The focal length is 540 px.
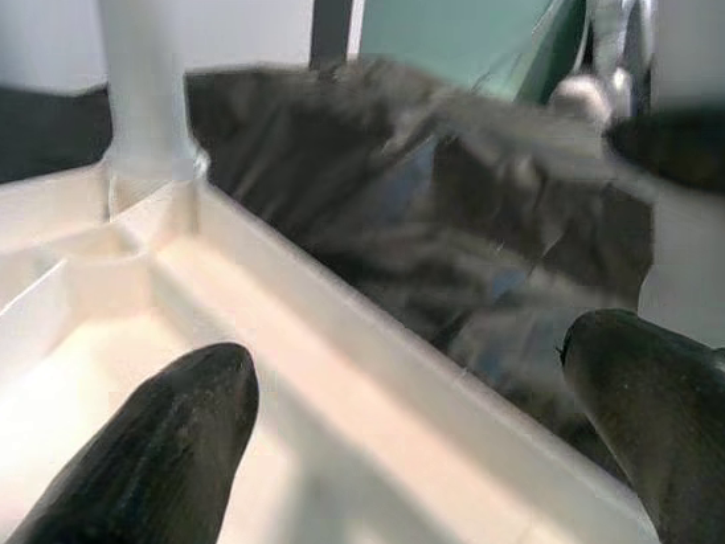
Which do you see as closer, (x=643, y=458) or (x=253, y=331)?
(x=643, y=458)

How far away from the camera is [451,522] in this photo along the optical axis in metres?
0.17

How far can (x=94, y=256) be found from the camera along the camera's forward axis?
252mm

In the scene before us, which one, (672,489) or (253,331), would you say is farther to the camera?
(253,331)

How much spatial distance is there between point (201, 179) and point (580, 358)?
241mm

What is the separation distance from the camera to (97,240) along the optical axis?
0.837ft

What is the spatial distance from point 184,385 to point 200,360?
0.01 m

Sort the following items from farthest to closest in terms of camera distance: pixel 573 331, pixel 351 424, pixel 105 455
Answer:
pixel 351 424
pixel 573 331
pixel 105 455

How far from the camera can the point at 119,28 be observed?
261 mm

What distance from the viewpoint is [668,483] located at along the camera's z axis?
0.07m

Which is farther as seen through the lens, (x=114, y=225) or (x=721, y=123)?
(x=114, y=225)

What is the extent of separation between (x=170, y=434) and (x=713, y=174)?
5.68 inches

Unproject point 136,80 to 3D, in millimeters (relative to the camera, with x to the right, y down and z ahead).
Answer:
(-114, -97, 274)

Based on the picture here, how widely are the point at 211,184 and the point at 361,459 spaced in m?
0.22

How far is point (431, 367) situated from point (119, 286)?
0.14 metres

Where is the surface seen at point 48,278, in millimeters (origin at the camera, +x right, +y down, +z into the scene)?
(-131, 3, 224)

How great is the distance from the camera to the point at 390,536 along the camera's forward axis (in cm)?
16.4

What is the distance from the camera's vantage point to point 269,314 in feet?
0.78

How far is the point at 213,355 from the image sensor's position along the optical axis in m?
0.09

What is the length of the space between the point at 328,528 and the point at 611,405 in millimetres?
111

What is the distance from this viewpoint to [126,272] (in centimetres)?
24.6

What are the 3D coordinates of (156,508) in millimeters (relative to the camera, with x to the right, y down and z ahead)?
(-24, 28, 62)

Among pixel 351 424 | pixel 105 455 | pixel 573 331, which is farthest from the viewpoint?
pixel 351 424
